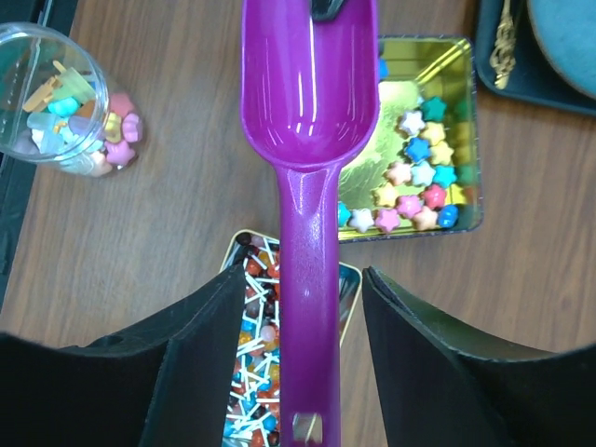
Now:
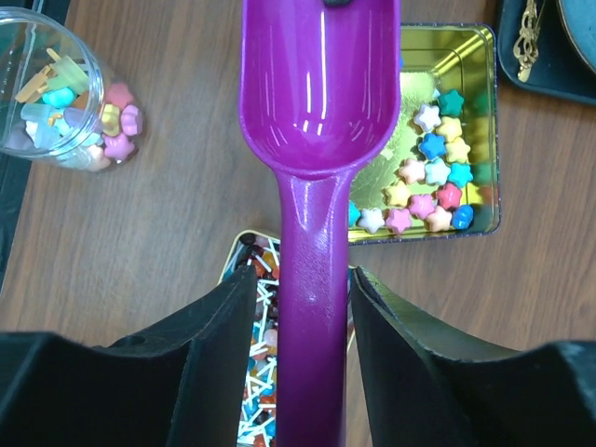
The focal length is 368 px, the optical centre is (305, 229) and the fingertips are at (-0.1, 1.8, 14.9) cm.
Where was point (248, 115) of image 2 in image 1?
[248, 116]
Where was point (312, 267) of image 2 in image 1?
[306, 258]
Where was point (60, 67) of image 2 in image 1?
[66, 78]
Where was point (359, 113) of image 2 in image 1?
[345, 115]
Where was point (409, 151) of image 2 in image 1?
[396, 154]
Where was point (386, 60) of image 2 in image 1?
[367, 69]
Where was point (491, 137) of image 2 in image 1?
[471, 140]
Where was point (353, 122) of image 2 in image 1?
[340, 123]
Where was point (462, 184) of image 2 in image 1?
[446, 185]
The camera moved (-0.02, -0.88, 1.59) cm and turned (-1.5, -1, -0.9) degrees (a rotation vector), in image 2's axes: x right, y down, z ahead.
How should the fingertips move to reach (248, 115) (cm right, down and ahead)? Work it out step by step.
Same point in image 1: (248, 116)
Lens distortion: small
Corrected for the turn = (248, 116) rotated by (1.5, 1, 0.9) degrees = (256, 105)
Shift in y = 105 - 115 = -10 px
Pixels from centre = 105 - 229 = -124 px
Depth = (focal length · move down - pixels from centre · move ahead) / shift = (368 · (-0.88) - (-124) · 1.59) / (-10) = (-323.84 - (-197.16)) / (-10) = -126.68 / (-10) = 12.7 cm
Right of the camera = (x - centre x) · depth / focal length = (248 - 305) · 12.7 / 368 = -2.0 cm
Down from the camera = (y - centre y) · depth / focal length = (115 - 229) · 12.7 / 368 = -3.9 cm
Offset = (right, down, depth) - fingertips = (-2.0, -3.9, 12.7) - (-0.1, 1.8, 14.9) = (-1.9, -5.7, -2.2) cm
Would closing now pinch that exact spot? no
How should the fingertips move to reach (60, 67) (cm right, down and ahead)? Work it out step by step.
Same point in image 1: (66, 78)
Lens distortion: small, but the shift is too small to rely on once the turn is undone
Depth by eye ≈ 26.2 cm
Right of the camera ≈ -17.7 cm
Down from the camera ≈ -11.7 cm
Offset = (right, down, depth) - fingertips = (-17.7, -11.7, 26.2) - (-0.1, 1.8, 14.9) = (-17.6, -13.5, 11.3) cm
Would closing now pinch that exact spot? no
